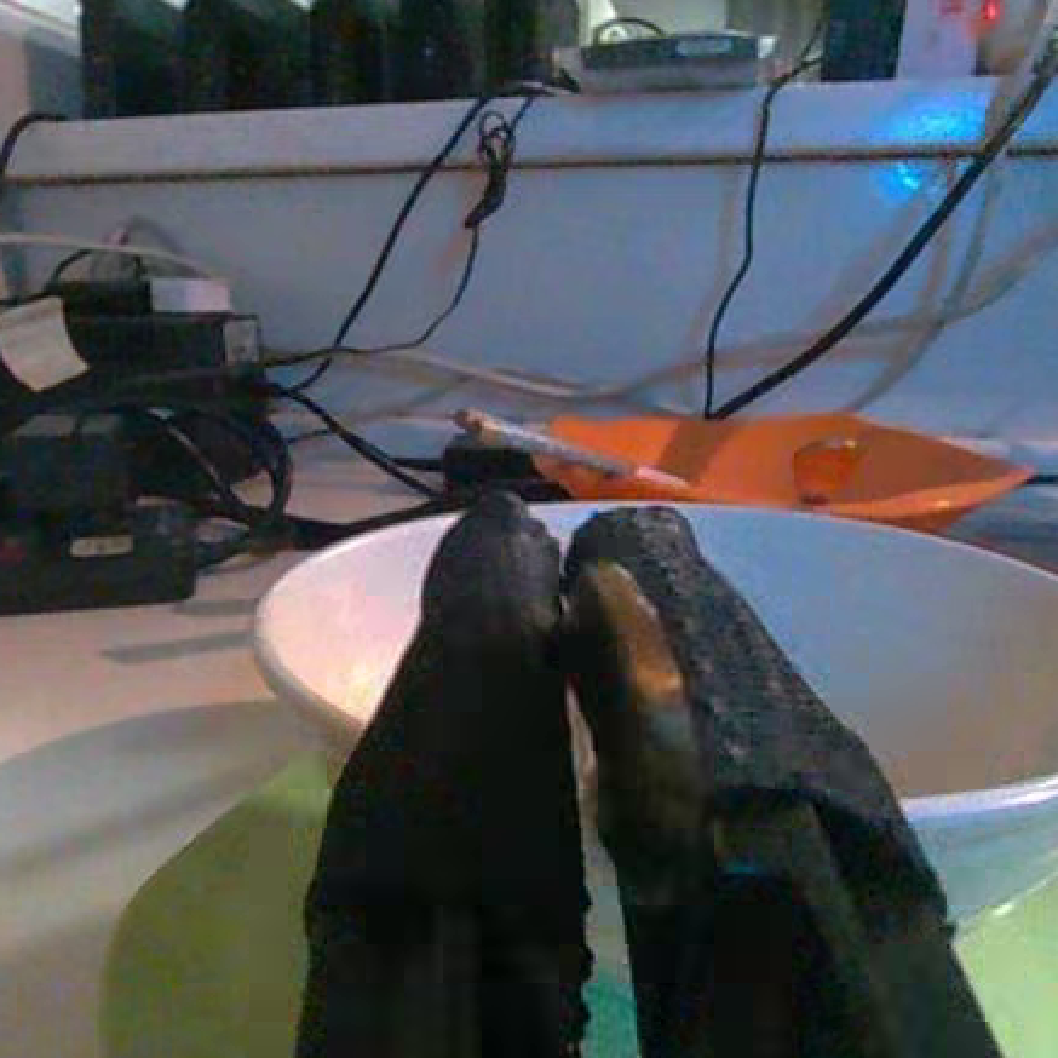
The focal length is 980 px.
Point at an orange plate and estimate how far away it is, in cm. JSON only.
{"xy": [749, 478], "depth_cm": 46.3}
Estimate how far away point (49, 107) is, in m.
0.74
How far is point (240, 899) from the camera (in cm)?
18.4
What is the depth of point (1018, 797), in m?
0.11
